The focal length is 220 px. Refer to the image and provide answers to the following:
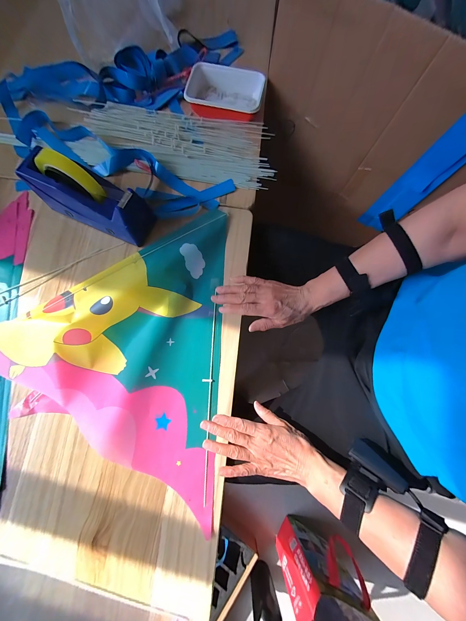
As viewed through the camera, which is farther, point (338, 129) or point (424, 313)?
point (338, 129)

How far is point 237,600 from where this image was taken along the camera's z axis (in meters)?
0.709

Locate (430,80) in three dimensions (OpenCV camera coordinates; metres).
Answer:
(0.332, -0.387, 0.378)

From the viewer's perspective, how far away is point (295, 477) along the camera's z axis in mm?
320

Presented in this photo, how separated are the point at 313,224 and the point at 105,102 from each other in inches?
24.75

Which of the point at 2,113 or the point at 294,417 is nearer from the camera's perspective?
the point at 294,417

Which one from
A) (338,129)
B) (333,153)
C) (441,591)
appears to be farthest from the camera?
(333,153)

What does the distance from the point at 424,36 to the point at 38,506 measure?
94.0 centimetres

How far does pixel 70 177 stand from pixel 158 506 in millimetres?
546

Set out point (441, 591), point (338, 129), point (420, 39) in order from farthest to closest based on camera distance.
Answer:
point (338, 129) → point (420, 39) → point (441, 591)

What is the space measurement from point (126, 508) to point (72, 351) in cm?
26.1

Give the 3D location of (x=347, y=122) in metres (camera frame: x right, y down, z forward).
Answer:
(0.242, -0.398, 0.475)

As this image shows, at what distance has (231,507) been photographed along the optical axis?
2.631 ft

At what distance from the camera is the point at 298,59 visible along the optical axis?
0.454 meters

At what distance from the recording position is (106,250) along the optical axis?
0.446 m

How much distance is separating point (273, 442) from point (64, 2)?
906 millimetres

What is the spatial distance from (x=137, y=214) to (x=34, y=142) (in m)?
0.344

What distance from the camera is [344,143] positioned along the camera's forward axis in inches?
20.31

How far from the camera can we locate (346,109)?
45.4 centimetres

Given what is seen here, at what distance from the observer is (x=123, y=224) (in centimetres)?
38.5

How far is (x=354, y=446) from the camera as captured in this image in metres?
0.320

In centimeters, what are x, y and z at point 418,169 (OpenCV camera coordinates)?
(39.9, -30.4, 48.3)

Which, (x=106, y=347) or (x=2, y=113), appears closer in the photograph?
(x=106, y=347)
